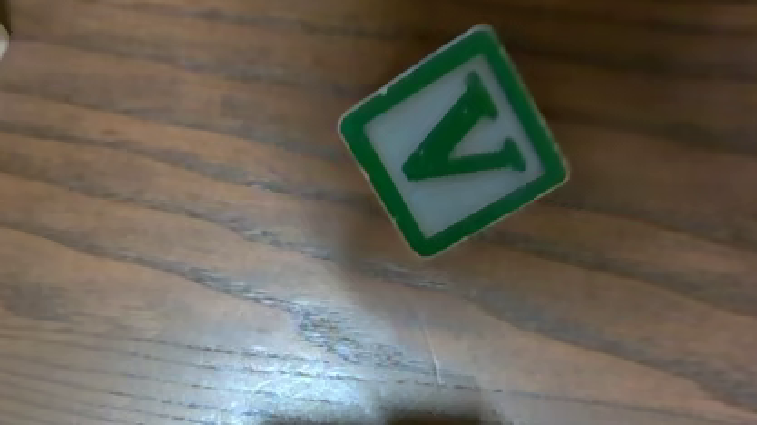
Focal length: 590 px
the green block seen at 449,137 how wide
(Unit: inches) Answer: 1.1
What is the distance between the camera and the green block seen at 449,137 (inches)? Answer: 3.9
